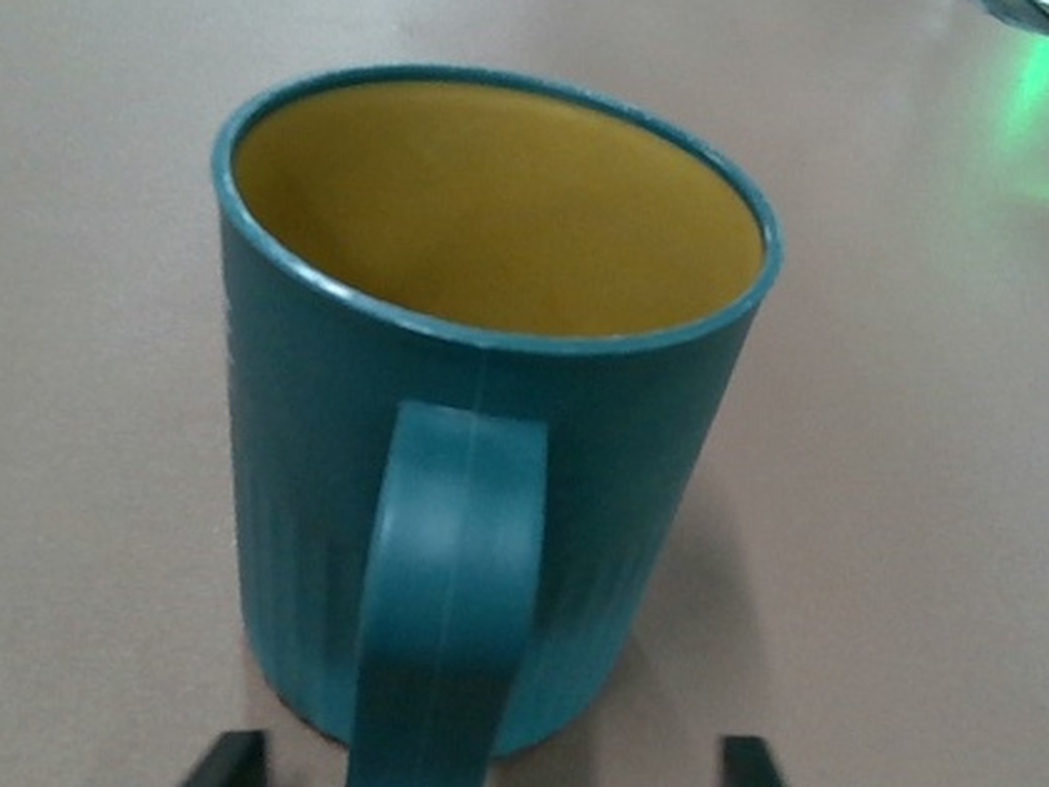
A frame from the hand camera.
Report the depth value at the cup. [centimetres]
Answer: 18.2
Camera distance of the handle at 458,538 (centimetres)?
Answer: 10.1
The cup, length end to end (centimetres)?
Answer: 11.4
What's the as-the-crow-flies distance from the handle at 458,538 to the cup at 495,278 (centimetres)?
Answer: 8.9
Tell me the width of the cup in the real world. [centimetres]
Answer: 6.9
